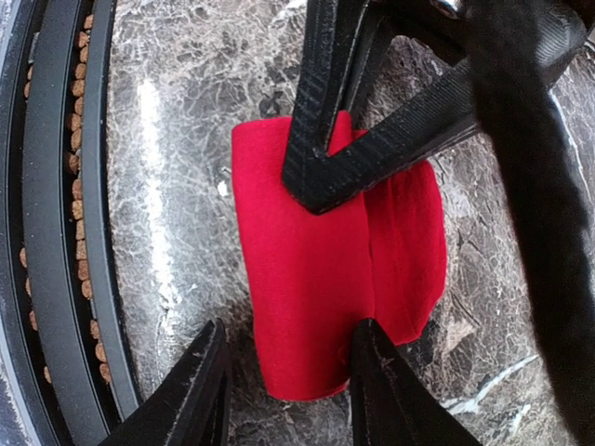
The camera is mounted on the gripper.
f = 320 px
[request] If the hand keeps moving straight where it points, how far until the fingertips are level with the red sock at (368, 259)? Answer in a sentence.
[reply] To be level with the red sock at (368, 259), the gripper must still advance 1.9 centimeters.
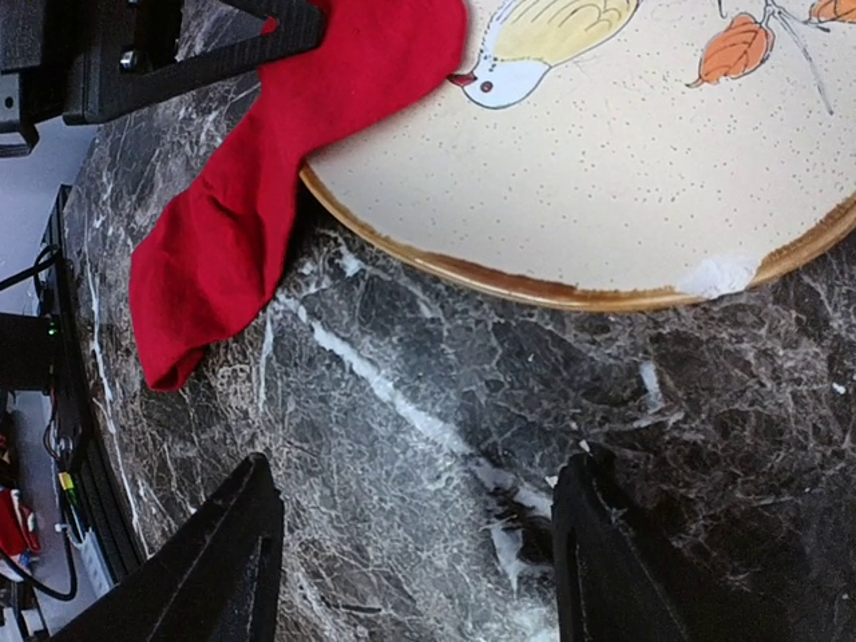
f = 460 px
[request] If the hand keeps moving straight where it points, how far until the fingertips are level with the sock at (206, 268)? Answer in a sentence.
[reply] To be level with the sock at (206, 268), the gripper must still advance 10.0 centimeters.
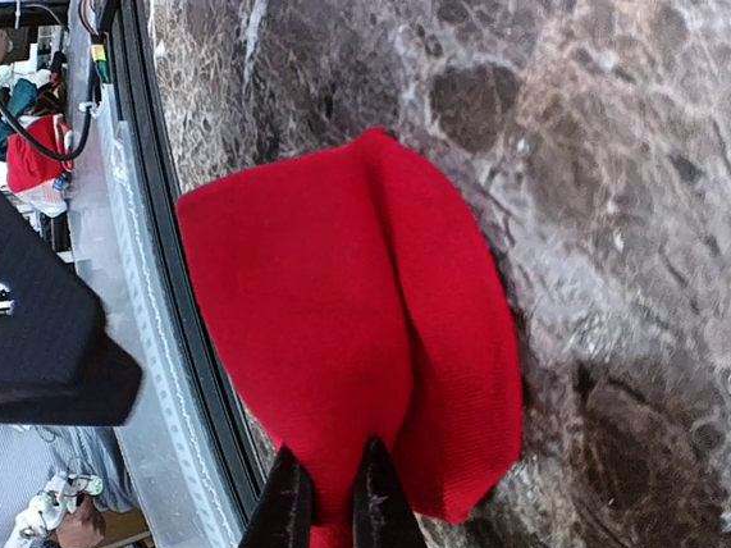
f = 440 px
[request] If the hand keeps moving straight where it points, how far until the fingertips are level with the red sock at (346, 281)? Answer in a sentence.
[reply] To be level with the red sock at (346, 281), the gripper must still advance 1.4 centimeters.
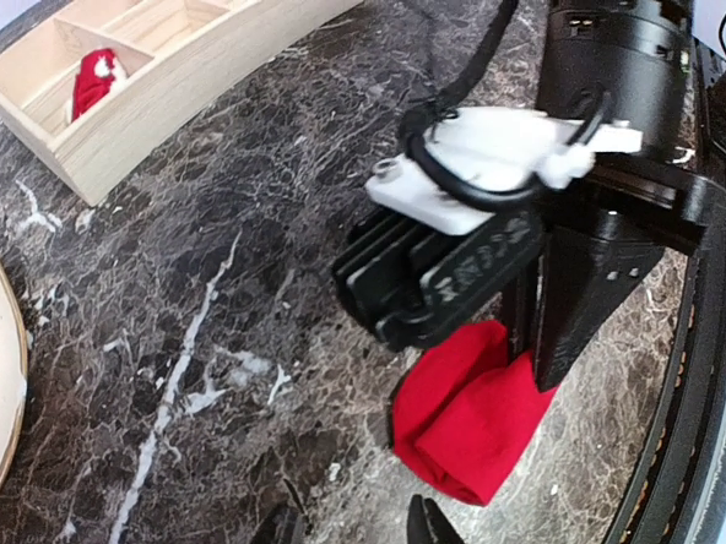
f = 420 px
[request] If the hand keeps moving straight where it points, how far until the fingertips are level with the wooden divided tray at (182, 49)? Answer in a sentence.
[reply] To be level with the wooden divided tray at (182, 49), the gripper must still advance 17.6 centimeters.
